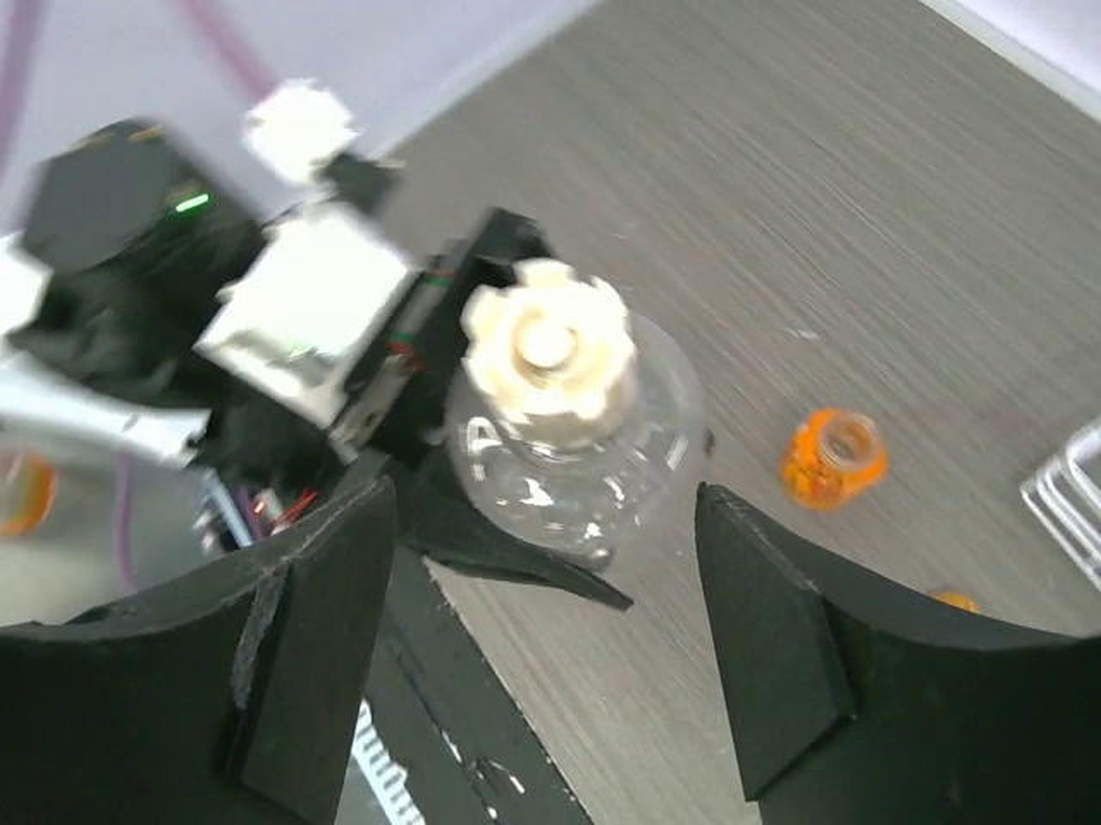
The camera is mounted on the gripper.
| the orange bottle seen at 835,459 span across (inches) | 2.5 |
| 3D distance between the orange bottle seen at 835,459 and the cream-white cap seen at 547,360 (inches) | 14.4 |
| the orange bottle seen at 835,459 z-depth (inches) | 17.1 |
